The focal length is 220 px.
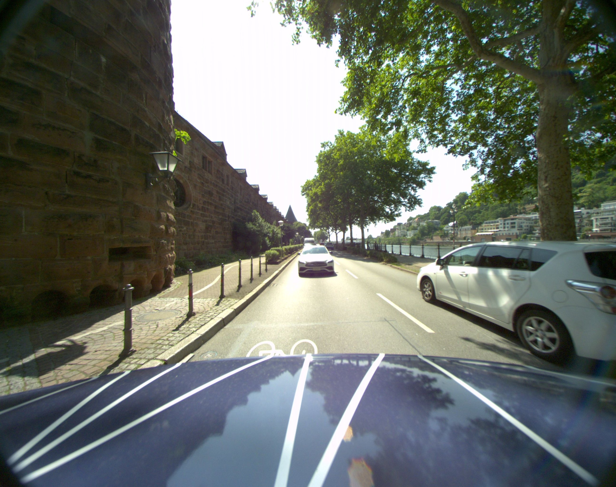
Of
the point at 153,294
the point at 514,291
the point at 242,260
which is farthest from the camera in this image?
the point at 242,260

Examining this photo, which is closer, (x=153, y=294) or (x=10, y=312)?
(x=10, y=312)

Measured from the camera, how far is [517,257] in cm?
340

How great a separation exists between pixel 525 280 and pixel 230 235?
20453 mm

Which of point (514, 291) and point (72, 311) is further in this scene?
point (72, 311)

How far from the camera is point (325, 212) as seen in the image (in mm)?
57335

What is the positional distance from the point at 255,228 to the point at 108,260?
56.7ft

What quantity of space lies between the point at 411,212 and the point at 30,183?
34897 millimetres

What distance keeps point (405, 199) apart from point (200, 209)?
26841 mm

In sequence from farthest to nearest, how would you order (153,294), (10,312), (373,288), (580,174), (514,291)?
1. (580,174)
2. (373,288)
3. (153,294)
4. (10,312)
5. (514,291)

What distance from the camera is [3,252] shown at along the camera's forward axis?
3.46m

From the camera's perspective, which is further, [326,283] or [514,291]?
[326,283]

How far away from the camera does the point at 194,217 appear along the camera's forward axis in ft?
47.0

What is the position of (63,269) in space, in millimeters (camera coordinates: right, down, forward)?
(-4586, 442, 4040)

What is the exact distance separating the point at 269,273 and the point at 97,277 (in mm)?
7251

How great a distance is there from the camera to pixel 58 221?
3963 mm

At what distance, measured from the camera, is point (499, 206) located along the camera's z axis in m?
9.48

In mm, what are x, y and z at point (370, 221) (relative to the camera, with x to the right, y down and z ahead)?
(14338, -5757, 50381)

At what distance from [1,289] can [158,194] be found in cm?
348

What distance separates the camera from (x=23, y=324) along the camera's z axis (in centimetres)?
362

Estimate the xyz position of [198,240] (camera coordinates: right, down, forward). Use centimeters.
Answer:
(-752, -38, 1469)

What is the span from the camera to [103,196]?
14.9 ft

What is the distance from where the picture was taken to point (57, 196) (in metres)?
3.96
